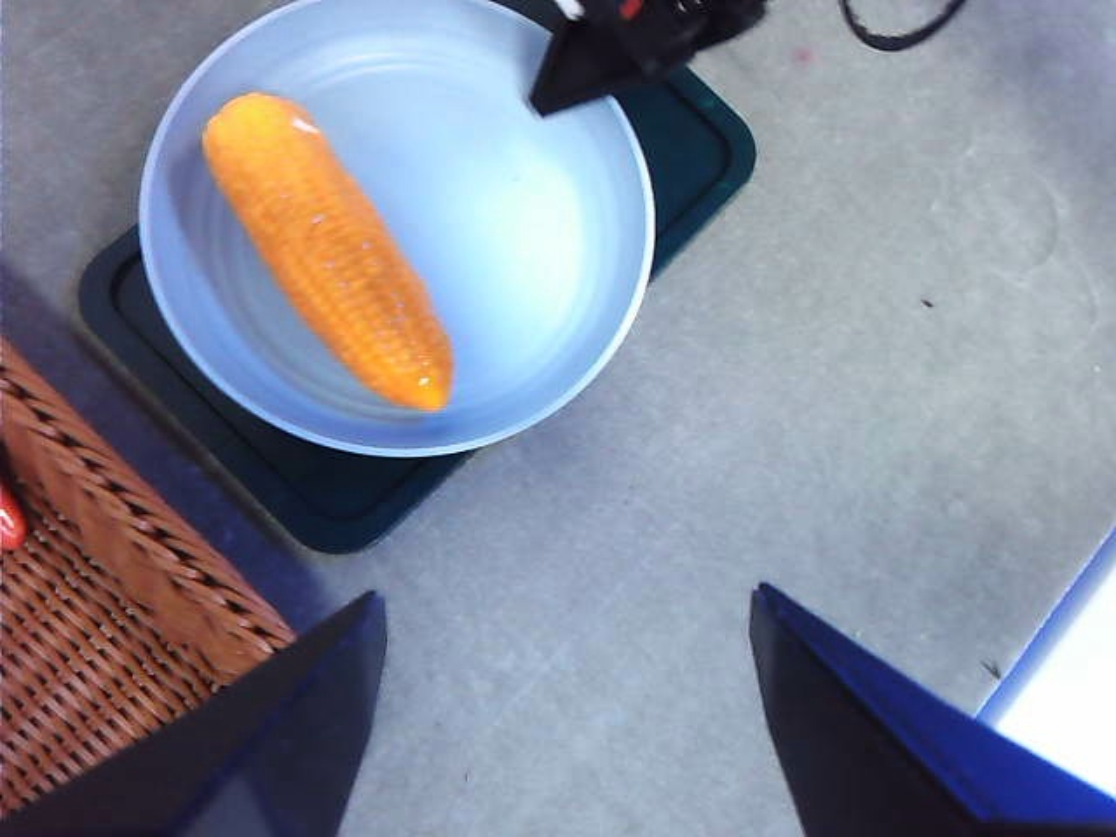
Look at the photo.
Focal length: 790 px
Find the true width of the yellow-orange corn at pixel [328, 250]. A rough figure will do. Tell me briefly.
Roughly 46 mm.

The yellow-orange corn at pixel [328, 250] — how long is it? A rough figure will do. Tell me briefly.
close to 140 mm

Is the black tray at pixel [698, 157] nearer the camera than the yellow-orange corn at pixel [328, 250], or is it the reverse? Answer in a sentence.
The yellow-orange corn is nearer the lens.

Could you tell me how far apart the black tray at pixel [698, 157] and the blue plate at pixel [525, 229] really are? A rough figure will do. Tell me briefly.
90 mm or so.

